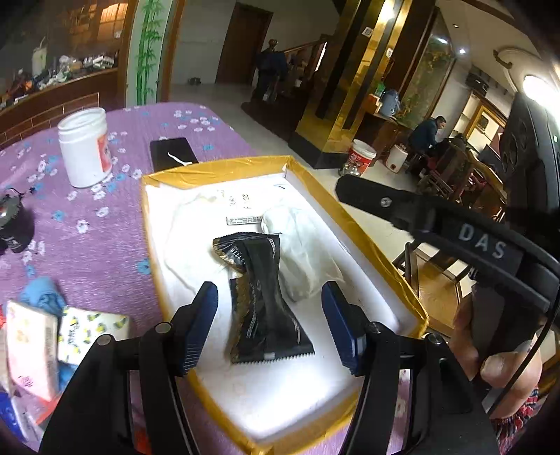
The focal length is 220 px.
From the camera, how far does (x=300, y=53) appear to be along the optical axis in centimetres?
249.6

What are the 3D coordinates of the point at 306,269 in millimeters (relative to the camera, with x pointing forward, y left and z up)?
(221, -39, -42)

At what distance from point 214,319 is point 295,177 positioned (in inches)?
9.55

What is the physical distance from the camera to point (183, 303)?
0.603 feet

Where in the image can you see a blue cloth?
(44,298)

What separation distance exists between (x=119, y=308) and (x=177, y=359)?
0.15 m

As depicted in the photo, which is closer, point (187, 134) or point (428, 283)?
point (187, 134)

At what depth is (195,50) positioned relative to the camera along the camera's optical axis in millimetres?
2966

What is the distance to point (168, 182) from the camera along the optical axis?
254mm

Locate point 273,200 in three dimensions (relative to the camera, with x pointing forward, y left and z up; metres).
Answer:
(0.310, -0.007, 0.042)

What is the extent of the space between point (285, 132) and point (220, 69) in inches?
111.84

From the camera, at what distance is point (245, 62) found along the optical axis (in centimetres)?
374.0

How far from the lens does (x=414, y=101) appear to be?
93.62 inches

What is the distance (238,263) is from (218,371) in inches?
4.07

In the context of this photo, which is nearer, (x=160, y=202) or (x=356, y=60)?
(x=160, y=202)

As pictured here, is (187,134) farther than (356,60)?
No

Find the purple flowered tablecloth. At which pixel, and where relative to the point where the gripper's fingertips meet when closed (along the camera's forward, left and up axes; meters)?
(88,244), offset (0.057, 0.212, 0.016)

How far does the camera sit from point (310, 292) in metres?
0.21

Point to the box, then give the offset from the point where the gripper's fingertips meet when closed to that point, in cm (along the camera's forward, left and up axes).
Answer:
(224, 167), offset (16.0, 6.1, 12.1)

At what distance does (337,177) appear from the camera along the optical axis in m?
2.10
